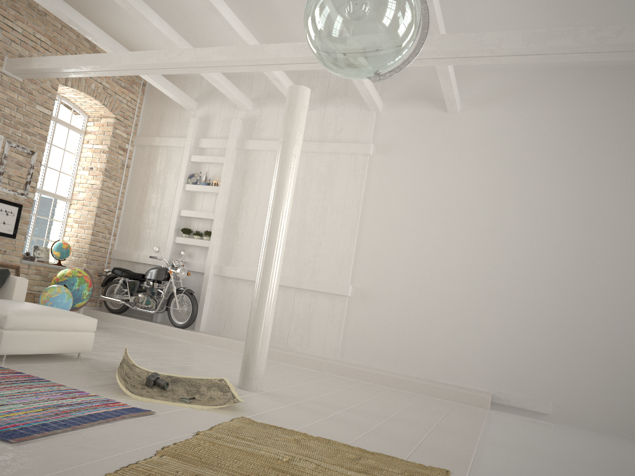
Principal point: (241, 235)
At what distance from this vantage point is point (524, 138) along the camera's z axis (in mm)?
7768

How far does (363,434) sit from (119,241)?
283 inches

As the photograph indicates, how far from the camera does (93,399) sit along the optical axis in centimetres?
389

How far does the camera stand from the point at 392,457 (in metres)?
3.70

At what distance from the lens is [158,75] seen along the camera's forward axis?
9154mm

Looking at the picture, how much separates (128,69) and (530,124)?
559 centimetres

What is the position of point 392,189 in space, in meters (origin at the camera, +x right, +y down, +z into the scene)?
(2.32, -0.70, 8.46)

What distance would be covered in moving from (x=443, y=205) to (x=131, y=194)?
18.6 feet

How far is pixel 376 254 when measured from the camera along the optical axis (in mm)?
8395

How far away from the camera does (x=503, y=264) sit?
761 cm

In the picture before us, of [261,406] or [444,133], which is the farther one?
[444,133]

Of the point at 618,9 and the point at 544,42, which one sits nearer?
the point at 544,42

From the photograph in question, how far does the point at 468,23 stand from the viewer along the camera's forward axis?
705 cm

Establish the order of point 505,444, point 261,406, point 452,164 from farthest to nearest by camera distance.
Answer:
point 452,164, point 505,444, point 261,406

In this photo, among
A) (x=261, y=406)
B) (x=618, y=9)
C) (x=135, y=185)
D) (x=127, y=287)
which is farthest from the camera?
(x=135, y=185)

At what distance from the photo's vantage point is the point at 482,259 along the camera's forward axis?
774cm

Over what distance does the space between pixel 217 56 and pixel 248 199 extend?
347 cm

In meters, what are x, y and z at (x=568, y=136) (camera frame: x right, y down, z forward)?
(4.46, -1.35, 7.54)

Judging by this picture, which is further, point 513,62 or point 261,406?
point 513,62

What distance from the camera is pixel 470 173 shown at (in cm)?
800

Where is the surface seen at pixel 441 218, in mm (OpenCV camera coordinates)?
(2929, -244, 8076)

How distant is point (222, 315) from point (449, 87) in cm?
496

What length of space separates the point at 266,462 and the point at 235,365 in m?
3.93
